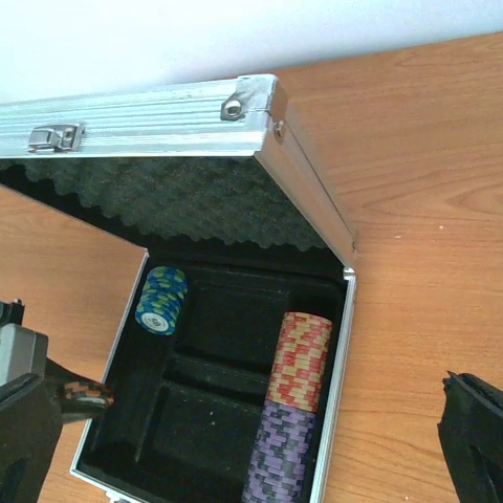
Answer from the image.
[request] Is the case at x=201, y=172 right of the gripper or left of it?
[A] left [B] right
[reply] A
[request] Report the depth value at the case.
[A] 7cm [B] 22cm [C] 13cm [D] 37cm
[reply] B
